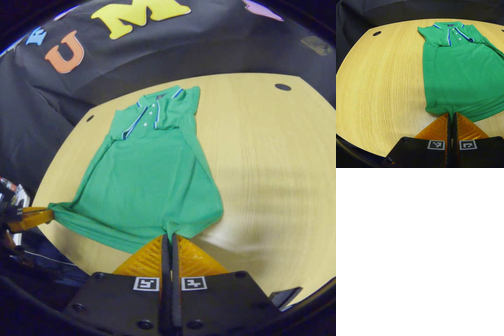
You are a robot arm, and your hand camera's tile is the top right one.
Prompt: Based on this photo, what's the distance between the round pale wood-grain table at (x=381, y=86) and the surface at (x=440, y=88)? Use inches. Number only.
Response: 6.3

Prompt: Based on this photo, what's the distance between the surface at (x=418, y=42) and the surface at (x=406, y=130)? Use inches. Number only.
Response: 12.8

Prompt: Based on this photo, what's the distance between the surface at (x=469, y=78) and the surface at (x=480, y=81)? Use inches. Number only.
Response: 1.3

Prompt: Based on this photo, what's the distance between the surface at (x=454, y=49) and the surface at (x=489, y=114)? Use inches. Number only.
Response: 9.7

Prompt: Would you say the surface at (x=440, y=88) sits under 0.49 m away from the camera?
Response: yes

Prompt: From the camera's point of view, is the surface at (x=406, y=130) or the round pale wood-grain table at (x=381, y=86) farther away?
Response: round pale wood-grain table at (x=381, y=86)

